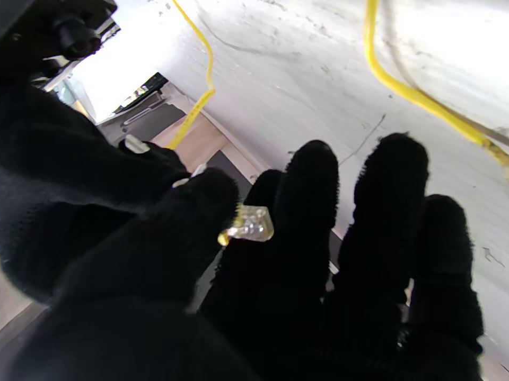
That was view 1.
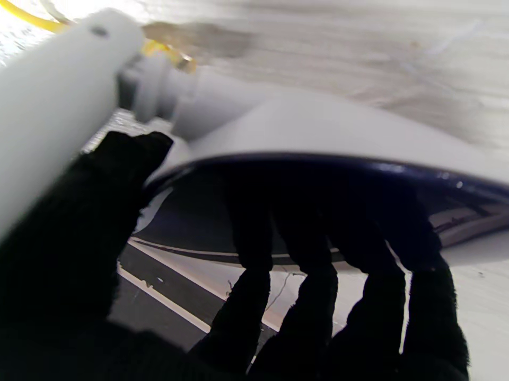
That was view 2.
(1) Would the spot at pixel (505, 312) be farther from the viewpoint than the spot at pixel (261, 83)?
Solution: Yes.
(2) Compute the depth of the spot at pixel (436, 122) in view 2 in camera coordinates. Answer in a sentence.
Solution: The distance from the camera to the spot at pixel (436, 122) in view 2 is 95 millimetres.
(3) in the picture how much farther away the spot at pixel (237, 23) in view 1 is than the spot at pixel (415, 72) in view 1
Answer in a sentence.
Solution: Along the optical axis, the spot at pixel (237, 23) in view 1 is offset behind the spot at pixel (415, 72) in view 1 by 106 millimetres.
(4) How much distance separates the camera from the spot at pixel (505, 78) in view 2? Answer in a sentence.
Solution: The camera sees the spot at pixel (505, 78) in view 2 at a depth of 77 millimetres.
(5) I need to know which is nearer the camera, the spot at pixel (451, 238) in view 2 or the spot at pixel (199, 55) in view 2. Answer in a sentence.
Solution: Between the spot at pixel (451, 238) in view 2 and the spot at pixel (199, 55) in view 2, the one that comes first in depth is the spot at pixel (451, 238) in view 2.
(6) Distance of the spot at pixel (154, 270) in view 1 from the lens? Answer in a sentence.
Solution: The distance from the camera to the spot at pixel (154, 270) in view 1 is 62 millimetres.
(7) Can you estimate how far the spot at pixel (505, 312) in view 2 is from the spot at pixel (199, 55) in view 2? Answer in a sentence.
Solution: The spot at pixel (199, 55) in view 2 and the spot at pixel (505, 312) in view 2 are 221 millimetres apart.
